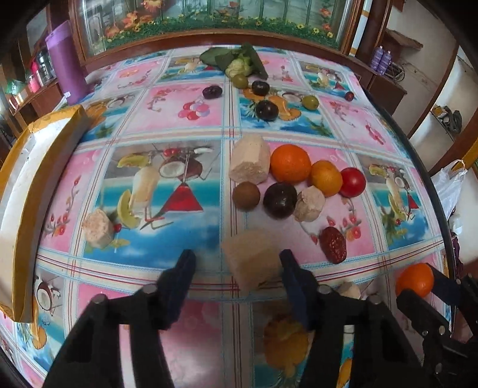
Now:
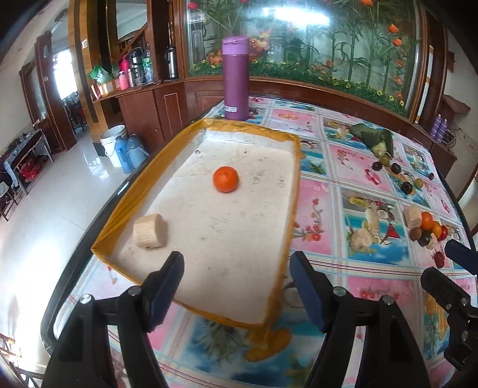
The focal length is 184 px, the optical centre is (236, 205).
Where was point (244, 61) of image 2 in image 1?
[65, 45]
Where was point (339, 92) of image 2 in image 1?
[244, 31]
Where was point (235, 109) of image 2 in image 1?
[69, 93]
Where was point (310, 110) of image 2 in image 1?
[159, 56]
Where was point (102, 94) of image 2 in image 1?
[19, 104]
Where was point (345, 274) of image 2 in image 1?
[77, 279]
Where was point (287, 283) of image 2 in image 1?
[39, 284]
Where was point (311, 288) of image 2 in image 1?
on the gripper
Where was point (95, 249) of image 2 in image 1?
out of view
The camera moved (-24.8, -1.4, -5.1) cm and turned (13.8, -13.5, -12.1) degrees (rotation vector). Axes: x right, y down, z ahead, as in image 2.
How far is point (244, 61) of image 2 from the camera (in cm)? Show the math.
Same point in image 1: (65, 45)
Lens distortion: too large to triangulate
Estimated depth ~ 31.6 cm
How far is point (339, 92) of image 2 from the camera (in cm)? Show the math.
Same point in image 1: (244, 31)
Lens distortion: too large to triangulate
Estimated depth ~ 91.6 cm
